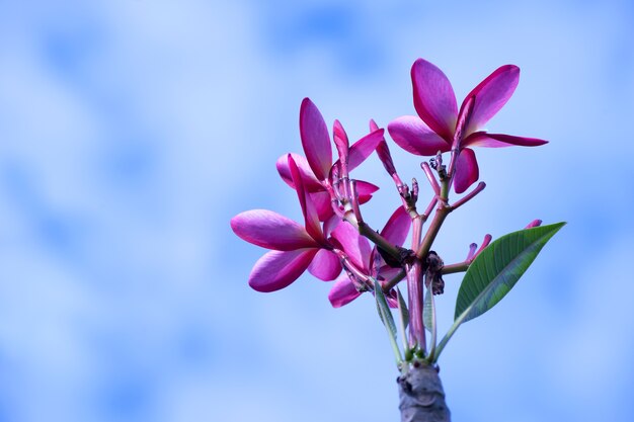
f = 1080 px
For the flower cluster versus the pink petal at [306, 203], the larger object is the flower cluster.
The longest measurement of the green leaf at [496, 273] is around 87 mm.
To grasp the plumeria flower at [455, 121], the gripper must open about 83 mm.
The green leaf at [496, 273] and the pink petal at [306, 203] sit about 103 mm from each other.
